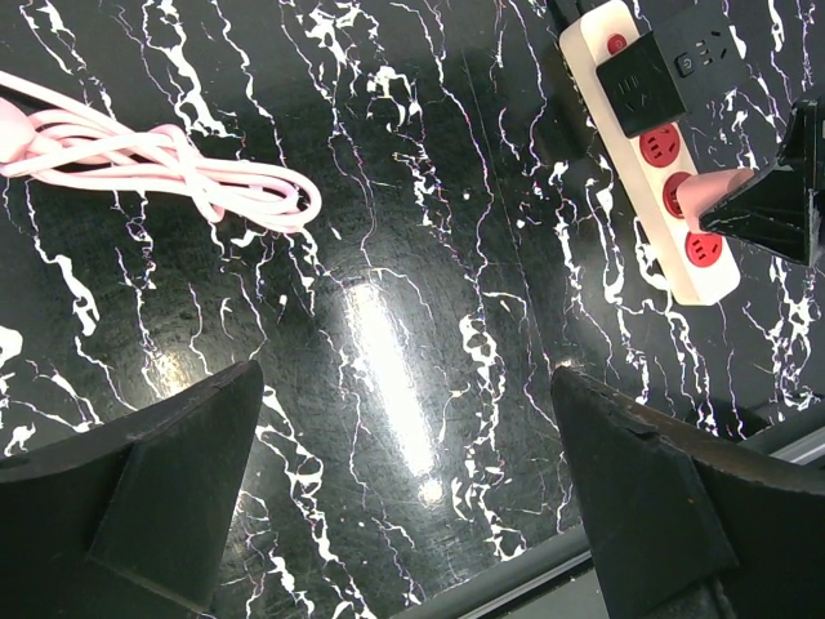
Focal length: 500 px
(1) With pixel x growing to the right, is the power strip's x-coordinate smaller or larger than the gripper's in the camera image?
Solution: larger
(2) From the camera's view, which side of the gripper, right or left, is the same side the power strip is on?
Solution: right
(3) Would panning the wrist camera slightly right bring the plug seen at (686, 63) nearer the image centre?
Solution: yes
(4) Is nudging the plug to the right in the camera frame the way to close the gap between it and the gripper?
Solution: no
